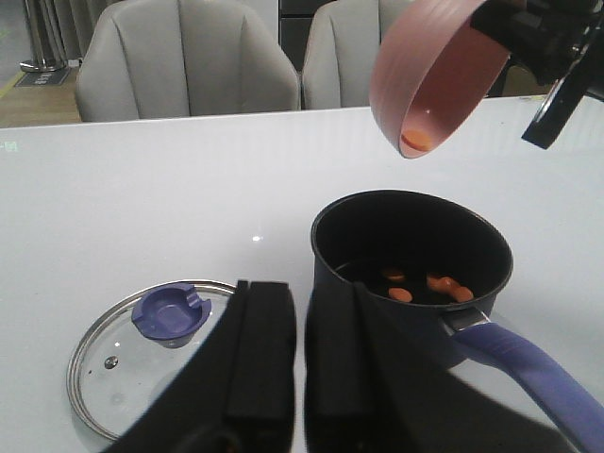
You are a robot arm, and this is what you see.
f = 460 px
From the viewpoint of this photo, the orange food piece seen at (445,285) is 47 centimeters away.
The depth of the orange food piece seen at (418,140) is 37 centimeters.
